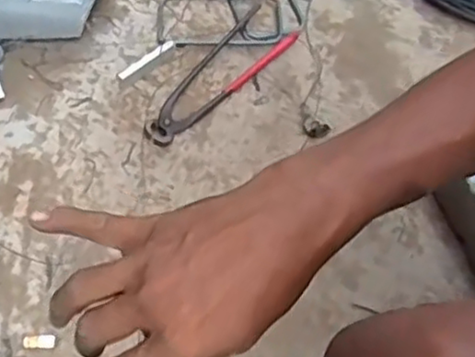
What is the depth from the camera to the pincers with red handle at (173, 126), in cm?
76.5
